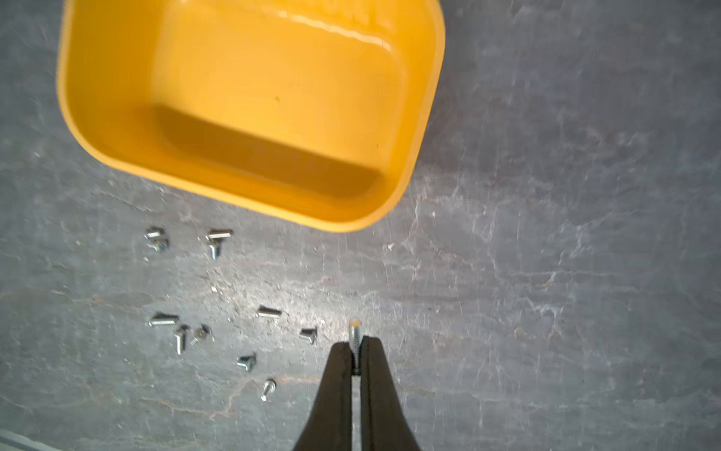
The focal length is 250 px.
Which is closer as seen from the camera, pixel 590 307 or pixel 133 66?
pixel 133 66

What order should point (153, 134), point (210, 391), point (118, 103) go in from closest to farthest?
point (118, 103) → point (153, 134) → point (210, 391)

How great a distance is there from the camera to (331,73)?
22.2cm

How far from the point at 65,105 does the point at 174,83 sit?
8.0 centimetres

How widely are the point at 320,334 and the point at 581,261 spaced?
9.96 inches

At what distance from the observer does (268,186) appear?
229 millimetres

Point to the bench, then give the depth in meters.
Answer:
(546, 273), 0.234 meters

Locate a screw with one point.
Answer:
[354,332]

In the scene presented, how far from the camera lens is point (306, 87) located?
8.84 inches

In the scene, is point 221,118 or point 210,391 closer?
point 221,118

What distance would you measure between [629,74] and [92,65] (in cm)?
43.4

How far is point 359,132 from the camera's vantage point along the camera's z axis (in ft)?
0.743

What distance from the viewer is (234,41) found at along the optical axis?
0.223 meters

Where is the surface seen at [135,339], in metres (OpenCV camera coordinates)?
(-0.222, 0.114, 0.255)

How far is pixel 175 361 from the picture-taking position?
255mm

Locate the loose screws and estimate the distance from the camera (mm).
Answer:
[269, 312], 246 mm

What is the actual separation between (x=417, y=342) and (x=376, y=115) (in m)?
0.202

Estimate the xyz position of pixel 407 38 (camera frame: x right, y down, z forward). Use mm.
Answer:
(41, -131, 197)

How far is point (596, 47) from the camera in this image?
216 millimetres

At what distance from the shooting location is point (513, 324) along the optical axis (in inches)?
9.43

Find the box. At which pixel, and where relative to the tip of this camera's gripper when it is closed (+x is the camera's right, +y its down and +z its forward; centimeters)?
[116, 117], offset (-19.0, -12.5, 10.4)
